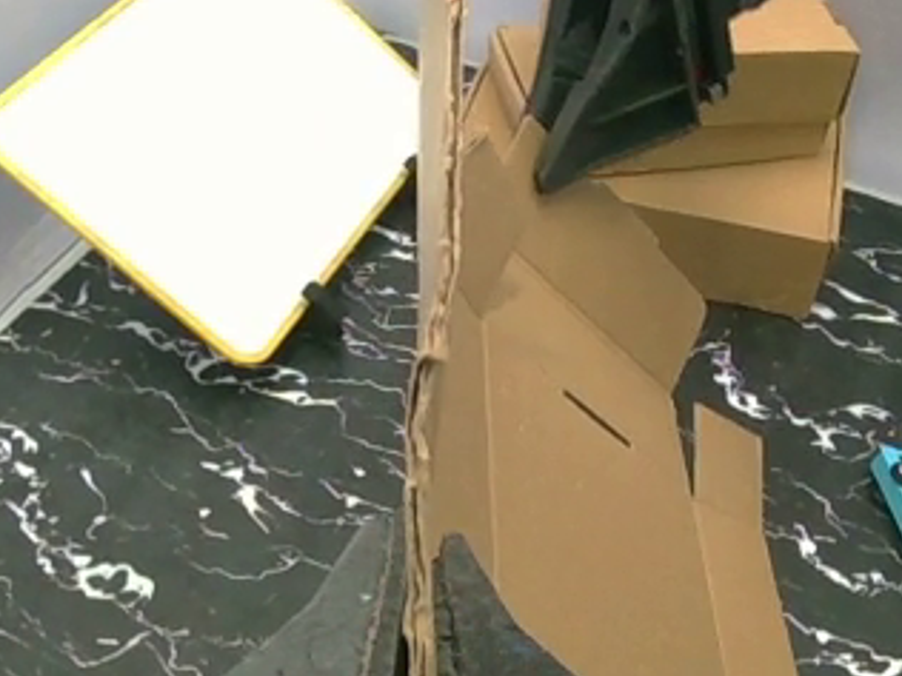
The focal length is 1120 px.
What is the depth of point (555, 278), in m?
0.52
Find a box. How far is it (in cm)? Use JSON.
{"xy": [746, 229], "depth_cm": 70.9}
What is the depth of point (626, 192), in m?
0.72
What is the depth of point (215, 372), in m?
0.70
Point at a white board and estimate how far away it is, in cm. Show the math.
Pixel: (218, 129)
Edges: (99, 18), (355, 238)
Size in the image = √((355 − 99)² + (238 − 18)²) = 338 px
Actual size ≈ 20.8 cm
Distance = focal length × actual size / size in the image = 1120 × 20.8 / 338 = 68.9 cm
